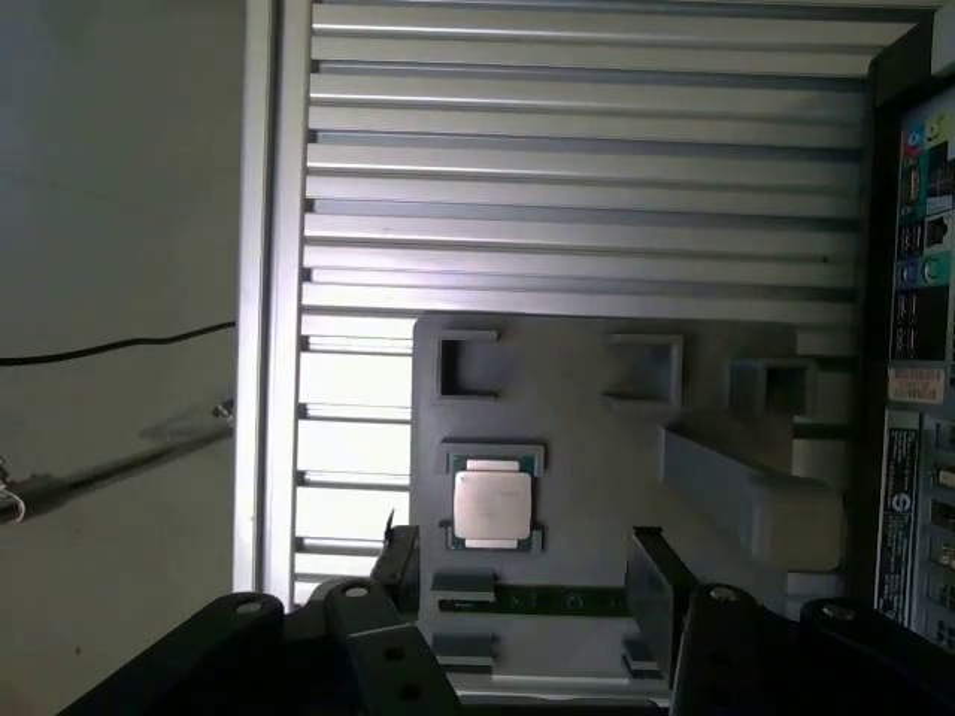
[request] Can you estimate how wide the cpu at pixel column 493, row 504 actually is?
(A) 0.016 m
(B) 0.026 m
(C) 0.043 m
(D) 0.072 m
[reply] C
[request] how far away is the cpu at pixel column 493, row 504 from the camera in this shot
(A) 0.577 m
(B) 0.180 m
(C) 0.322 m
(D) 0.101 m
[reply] C
